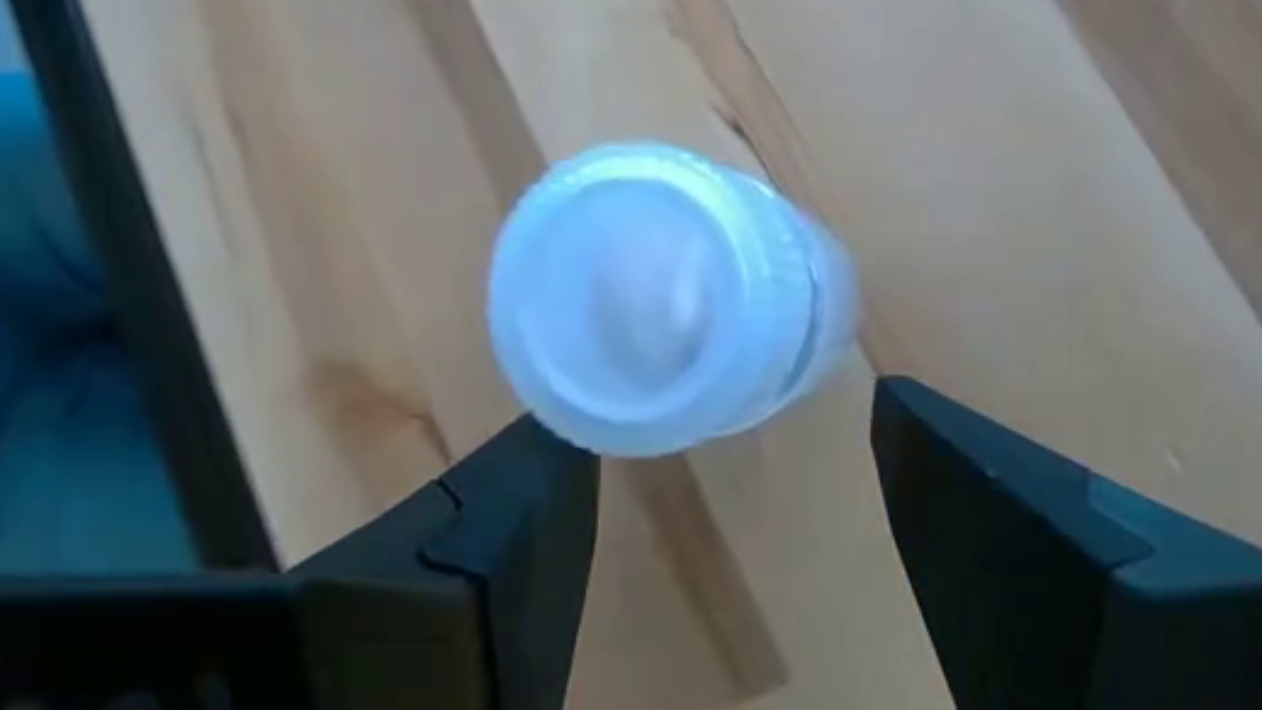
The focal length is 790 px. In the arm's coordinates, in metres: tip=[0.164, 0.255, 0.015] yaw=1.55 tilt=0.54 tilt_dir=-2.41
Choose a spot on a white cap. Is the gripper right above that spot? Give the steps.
White cap: pixel (650, 307)
Spot straight below the gripper: (797, 385)
Error right in the picture ~ 0.004 m
Error up in the picture ~ 0.014 m
Picture right, in the arm's axes = (cos(yaw), sin(yaw)) = (cos(1.55), sin(1.55)) = (0.021, 1.000)
Picture up, in the arm's axes = (-sin(yaw), cos(yaw)) = (-1.000, 0.021)
Move = error right * picture right + error up * picture up = 0.004 * (0.021, 1.000) + 0.014 * (-1.000, 0.021) = (-0.014, 0.004) m
Target = tip + move = (0.164, 0.255) + (-0.014, 0.004) = (0.150, 0.259) m
Length of the move = sqrt((-0.014)**2 + 0.004**2) = 0.015 m
Lined up (within 0.02 m)? 0.015 < 0.02, so yes
